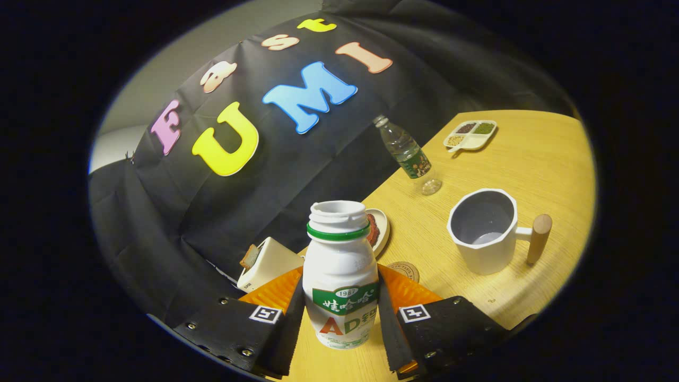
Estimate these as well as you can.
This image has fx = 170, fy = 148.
If you measured straight from the spot at pixel 237,214 to the spot at pixel 325,314 with a ruler, what would you get (centimeters)?
That's roughly 74.7 cm.
How much more remote from the camera is the spot at pixel 236,182 than the spot at pixel 325,314 (centimeters)?
The spot at pixel 236,182 is farther by 55.4 cm.
I'd like to know the distance between the spot at pixel 327,198 and the spot at pixel 229,205. I need it in centimeters.
It comes to 45.0 cm.
